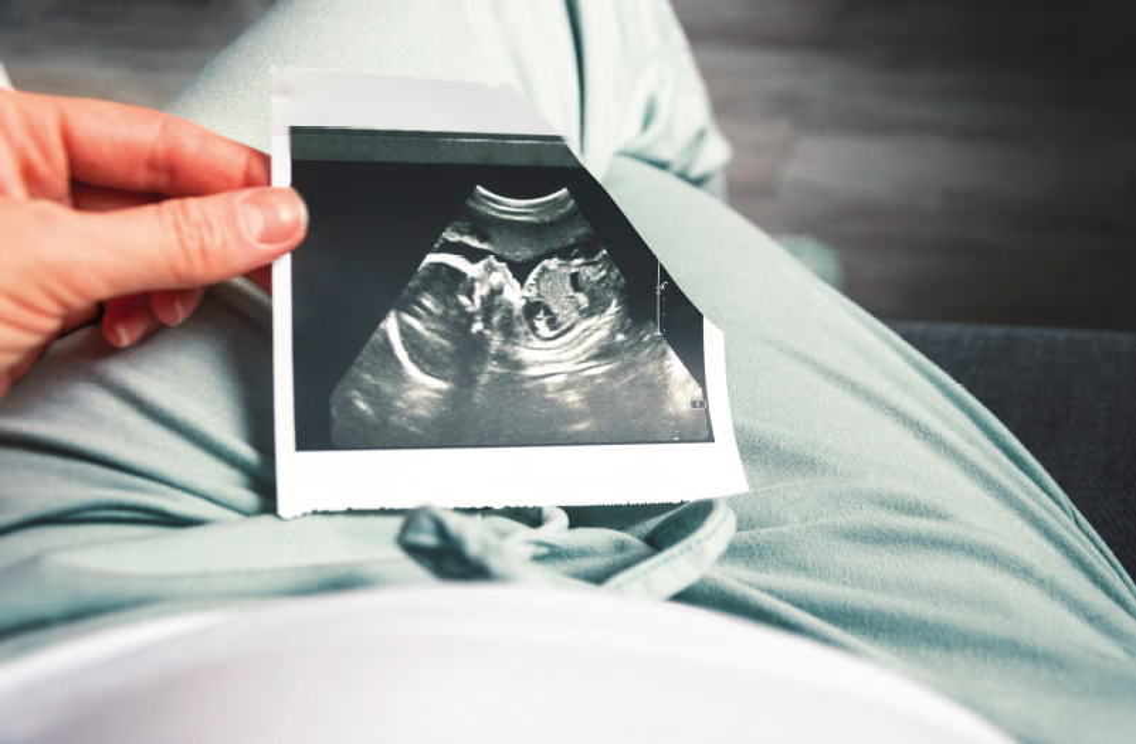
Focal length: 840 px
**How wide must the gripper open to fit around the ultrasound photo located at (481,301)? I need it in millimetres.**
108

